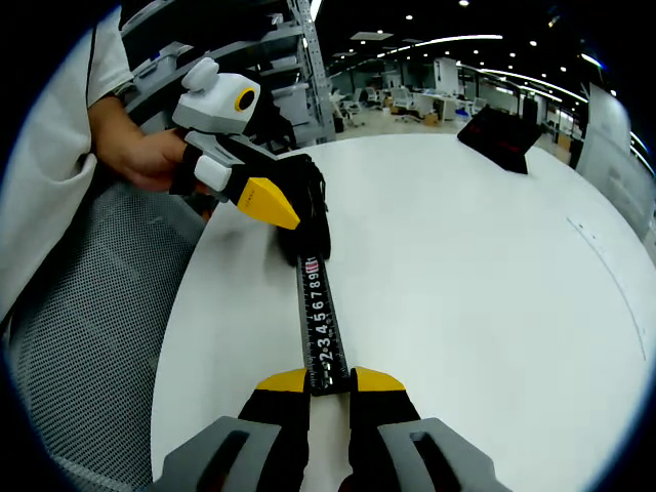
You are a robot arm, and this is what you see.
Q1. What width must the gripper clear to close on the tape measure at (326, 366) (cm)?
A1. About 2.4 cm across.

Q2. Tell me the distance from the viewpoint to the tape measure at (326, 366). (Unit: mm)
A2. Maybe 111 mm.

